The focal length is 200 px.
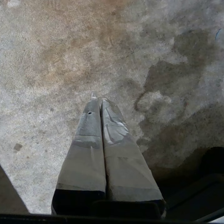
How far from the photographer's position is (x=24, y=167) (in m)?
0.506

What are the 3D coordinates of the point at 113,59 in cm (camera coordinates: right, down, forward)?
(0.1, -12.2, 47.3)

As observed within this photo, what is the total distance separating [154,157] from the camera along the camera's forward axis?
0.542 meters

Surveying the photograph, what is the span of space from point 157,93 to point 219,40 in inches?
6.90

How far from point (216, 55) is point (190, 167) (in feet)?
0.930

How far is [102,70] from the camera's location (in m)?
0.475

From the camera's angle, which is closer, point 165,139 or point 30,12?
point 30,12

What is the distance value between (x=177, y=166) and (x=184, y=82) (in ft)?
0.720

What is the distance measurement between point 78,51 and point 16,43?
14.4cm

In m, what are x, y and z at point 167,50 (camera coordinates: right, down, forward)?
(0.122, -0.139, 0.484)

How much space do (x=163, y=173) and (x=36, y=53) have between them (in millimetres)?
445

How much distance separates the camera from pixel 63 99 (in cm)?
47.9

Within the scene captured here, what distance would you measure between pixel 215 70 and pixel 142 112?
0.190m

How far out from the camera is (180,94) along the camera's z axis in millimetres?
512

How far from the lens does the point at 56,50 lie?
17.80 inches

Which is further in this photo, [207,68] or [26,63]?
[207,68]

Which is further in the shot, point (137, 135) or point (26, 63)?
point (137, 135)

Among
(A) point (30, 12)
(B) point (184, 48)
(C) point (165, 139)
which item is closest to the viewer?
(A) point (30, 12)

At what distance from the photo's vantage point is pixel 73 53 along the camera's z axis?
458 mm

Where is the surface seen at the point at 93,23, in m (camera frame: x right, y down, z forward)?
(-0.042, -0.198, 0.450)

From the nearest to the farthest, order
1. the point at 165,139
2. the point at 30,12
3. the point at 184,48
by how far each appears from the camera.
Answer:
1. the point at 30,12
2. the point at 184,48
3. the point at 165,139

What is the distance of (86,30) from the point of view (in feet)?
1.480

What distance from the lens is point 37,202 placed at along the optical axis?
533 mm
